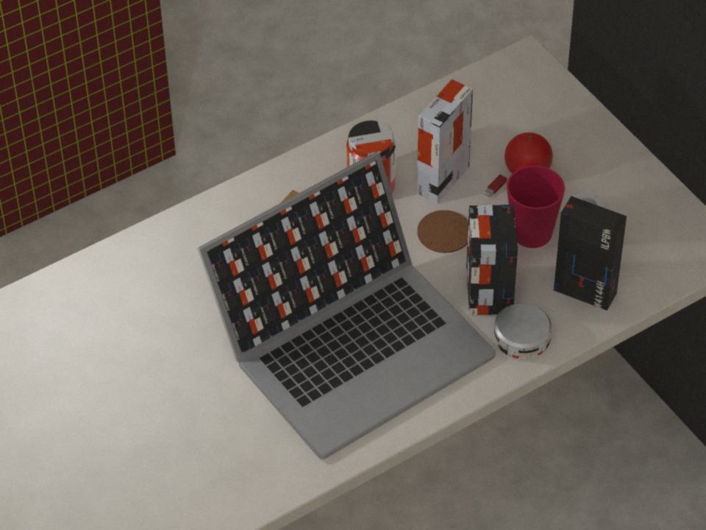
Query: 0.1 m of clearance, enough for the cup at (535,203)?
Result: Yes.
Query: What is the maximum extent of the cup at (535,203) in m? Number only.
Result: 0.13
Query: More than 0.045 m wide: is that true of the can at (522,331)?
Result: Yes.
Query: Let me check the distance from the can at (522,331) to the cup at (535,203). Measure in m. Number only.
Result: 0.26
